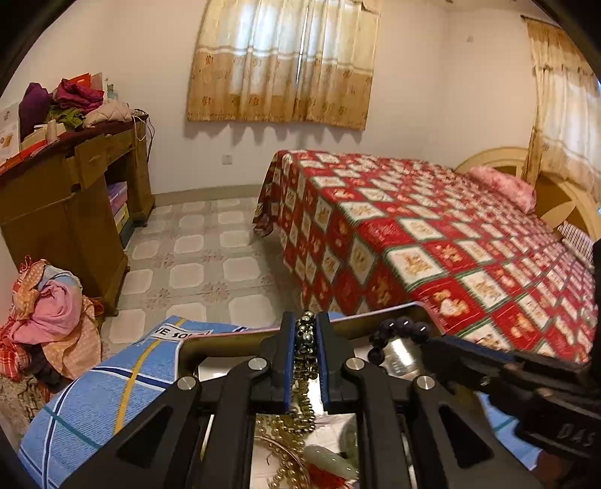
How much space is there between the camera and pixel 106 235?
75.6 centimetres

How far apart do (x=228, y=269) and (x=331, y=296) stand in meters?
0.733

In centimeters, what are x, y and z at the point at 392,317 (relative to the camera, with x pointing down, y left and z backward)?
(4.9, -7.6, -18.3)

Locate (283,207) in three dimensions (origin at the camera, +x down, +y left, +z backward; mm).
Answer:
(-218, 84, -953)

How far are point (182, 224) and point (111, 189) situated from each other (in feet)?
1.990

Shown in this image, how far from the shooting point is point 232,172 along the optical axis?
1757 mm

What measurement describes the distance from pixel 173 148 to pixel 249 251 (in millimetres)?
1075

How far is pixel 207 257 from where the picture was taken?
1215 millimetres

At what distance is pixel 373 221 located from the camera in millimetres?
449

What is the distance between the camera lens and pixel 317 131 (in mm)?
1763

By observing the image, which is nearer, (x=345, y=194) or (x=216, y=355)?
(x=216, y=355)

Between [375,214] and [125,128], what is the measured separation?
1383 millimetres

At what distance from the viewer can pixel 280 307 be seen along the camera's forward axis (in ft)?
3.302

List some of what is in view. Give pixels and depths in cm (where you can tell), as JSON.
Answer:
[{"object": "tiled floor", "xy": [210, 263], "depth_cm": 118.3}, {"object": "blue plaid cloth", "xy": [101, 391]}, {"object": "bracelet", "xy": [402, 325]}, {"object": "wooden desk", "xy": [68, 203]}, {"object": "open tin box", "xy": [225, 344], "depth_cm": 15.2}, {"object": "red patterned cover", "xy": [432, 233], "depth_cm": 43.3}]

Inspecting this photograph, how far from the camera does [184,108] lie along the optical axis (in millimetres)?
1278

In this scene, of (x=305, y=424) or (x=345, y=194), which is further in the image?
(x=345, y=194)

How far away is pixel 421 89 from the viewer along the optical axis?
5.451 feet

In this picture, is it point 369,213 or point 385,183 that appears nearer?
point 369,213
